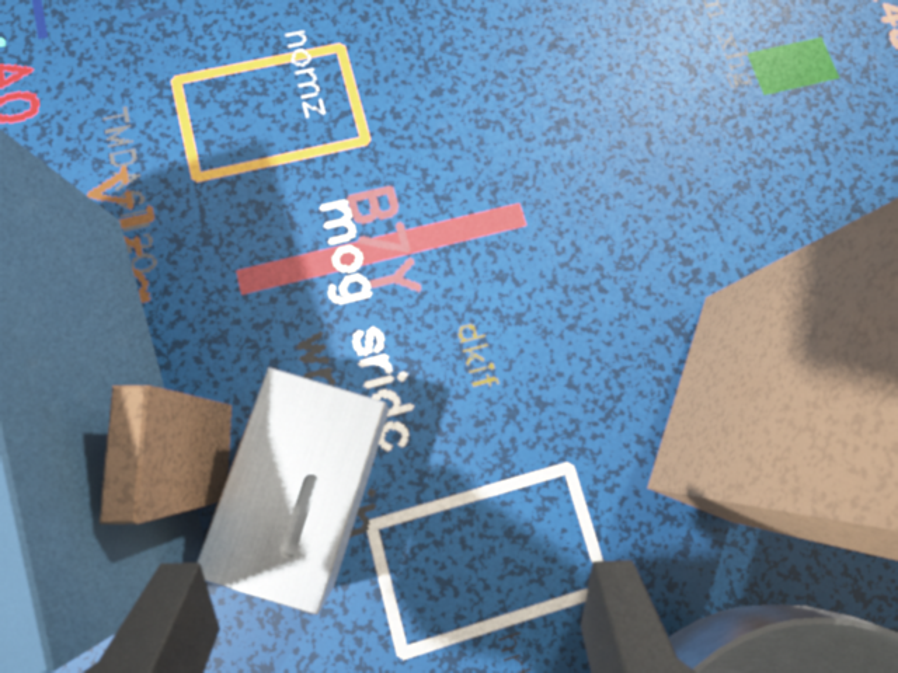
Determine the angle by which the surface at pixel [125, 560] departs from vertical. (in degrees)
roughly 0 degrees
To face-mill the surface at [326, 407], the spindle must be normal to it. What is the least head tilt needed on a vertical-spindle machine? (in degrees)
roughly 0 degrees
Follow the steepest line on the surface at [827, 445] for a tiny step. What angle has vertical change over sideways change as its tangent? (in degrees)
roughly 90 degrees
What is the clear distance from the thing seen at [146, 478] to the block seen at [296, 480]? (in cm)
roughly 0.7 cm
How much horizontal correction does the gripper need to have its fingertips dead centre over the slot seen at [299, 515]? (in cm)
roughly 3.3 cm
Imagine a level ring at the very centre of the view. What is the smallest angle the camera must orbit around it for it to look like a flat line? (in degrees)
roughly 78 degrees
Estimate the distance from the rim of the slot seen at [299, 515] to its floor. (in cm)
roughly 0.6 cm
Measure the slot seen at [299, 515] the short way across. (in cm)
roughly 0.5 cm
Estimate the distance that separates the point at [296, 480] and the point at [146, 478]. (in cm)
roughly 4.3 cm
